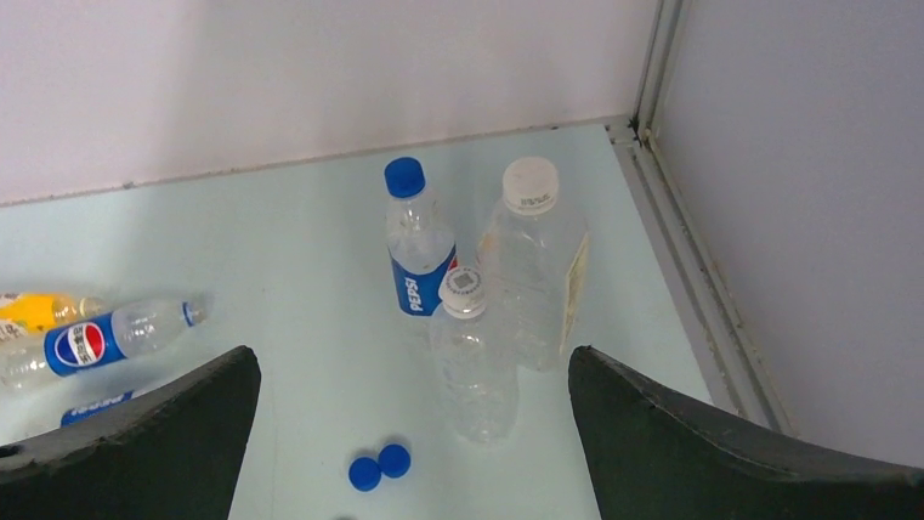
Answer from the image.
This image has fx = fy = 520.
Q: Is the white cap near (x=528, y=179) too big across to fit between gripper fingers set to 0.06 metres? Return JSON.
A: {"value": false}
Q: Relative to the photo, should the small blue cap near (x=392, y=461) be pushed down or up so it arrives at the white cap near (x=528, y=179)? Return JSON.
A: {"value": "up"}
